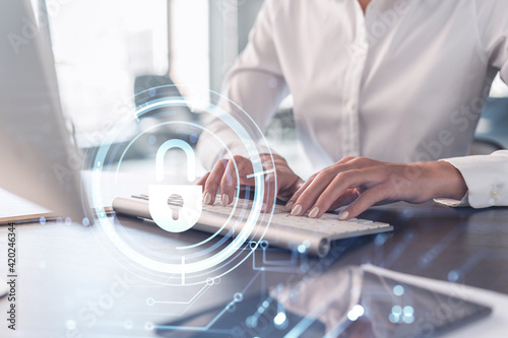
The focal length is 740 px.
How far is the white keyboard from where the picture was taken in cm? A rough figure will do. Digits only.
65
